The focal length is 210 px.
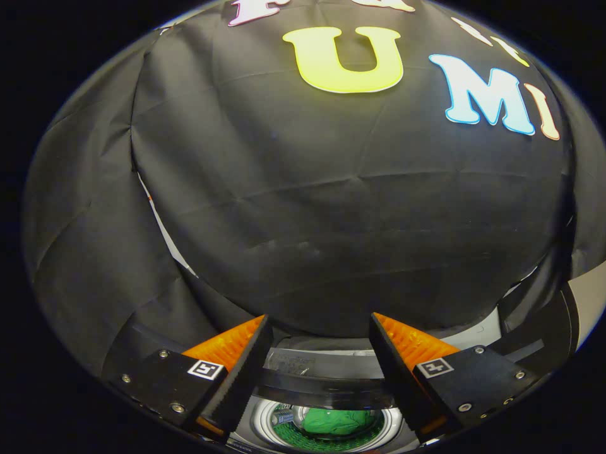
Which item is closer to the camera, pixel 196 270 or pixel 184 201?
pixel 184 201

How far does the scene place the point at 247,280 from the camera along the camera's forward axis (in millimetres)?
682

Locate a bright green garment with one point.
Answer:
[335, 421]

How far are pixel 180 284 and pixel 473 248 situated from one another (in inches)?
39.37

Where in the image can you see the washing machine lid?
(319,372)

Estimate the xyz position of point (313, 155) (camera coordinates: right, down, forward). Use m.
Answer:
(0.024, -0.218, 0.520)

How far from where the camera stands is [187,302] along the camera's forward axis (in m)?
0.56

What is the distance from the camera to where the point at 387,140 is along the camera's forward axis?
475mm

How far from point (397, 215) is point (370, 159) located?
211 millimetres

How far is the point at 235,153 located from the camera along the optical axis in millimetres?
513

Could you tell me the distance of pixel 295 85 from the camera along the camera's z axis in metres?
0.42

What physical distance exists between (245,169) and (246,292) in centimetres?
48.1

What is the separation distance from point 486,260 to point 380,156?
1.935 feet

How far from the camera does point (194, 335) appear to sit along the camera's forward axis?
566mm

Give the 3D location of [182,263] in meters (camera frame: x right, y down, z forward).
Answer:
(-0.410, 0.133, 0.606)

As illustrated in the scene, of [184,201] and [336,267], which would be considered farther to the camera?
[336,267]

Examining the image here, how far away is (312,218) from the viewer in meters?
0.61

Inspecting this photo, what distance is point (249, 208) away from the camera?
594 millimetres

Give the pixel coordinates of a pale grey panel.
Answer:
(594,296)
